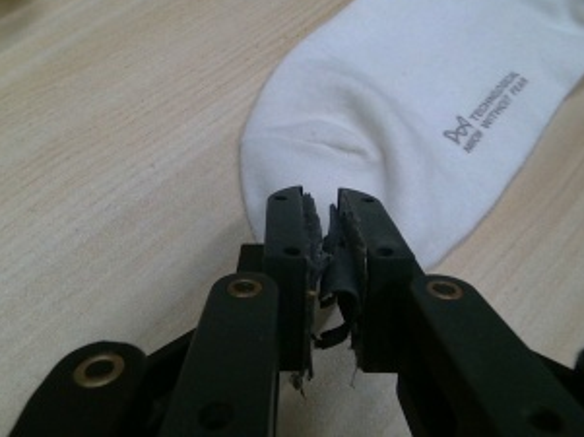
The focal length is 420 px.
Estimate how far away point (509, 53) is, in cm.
15.9
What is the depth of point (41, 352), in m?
0.10
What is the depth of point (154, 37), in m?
0.14
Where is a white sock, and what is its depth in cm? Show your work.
Location: (410, 101)
Opposite edges: (343, 12), (520, 164)
Size in the image = √((520 − 343)² + (164 − 12)²) = 233 px
Physical size ≈ 8.2 cm
Depth = focal length × physical size ÷ size in the image = 420 × 8.2 ÷ 233 = 14.8 cm
